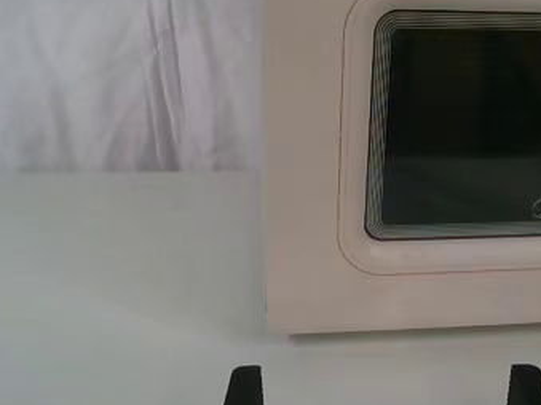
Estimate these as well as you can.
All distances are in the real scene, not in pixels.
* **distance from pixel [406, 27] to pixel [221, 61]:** 39.7cm
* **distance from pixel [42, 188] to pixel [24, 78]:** 14.2cm
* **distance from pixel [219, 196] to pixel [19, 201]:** 17.5cm
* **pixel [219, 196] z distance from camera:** 59.1cm
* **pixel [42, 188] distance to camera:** 61.5cm
